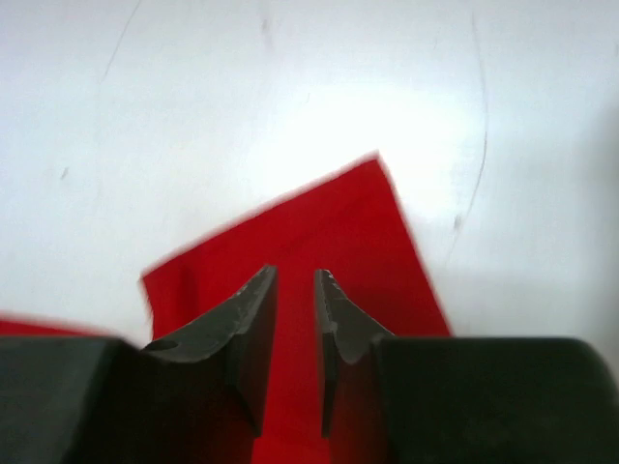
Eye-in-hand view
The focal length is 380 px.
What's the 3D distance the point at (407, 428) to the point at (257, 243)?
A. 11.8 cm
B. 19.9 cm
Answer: B. 19.9 cm
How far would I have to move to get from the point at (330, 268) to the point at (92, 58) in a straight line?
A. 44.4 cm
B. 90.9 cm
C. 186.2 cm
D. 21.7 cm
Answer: D. 21.7 cm
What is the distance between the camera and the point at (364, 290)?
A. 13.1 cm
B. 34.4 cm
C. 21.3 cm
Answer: C. 21.3 cm
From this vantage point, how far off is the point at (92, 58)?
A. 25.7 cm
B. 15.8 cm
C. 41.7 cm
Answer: A. 25.7 cm
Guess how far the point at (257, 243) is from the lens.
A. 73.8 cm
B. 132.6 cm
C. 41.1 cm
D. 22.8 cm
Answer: D. 22.8 cm
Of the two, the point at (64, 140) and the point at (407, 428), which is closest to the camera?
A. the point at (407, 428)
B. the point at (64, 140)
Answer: A. the point at (407, 428)
